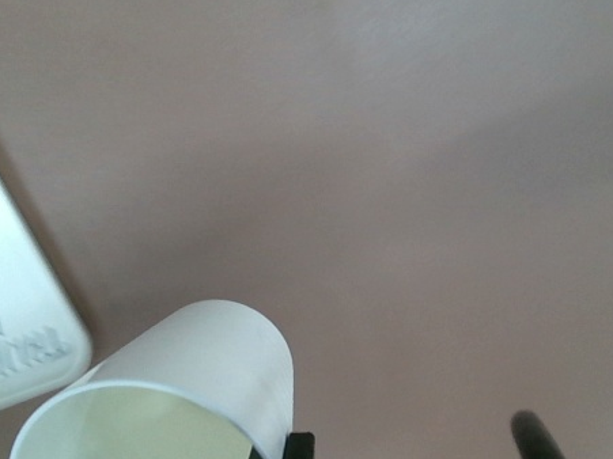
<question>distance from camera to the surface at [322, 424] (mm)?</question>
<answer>Around 420 millimetres.</answer>
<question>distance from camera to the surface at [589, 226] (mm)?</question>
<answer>Around 384 millimetres.</answer>
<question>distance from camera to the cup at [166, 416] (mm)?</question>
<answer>Around 187 millimetres.</answer>
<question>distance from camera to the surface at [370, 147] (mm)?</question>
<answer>Around 370 millimetres.</answer>
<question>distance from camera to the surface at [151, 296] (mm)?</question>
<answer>Around 394 millimetres.</answer>
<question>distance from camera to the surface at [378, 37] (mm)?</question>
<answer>Around 354 millimetres.</answer>
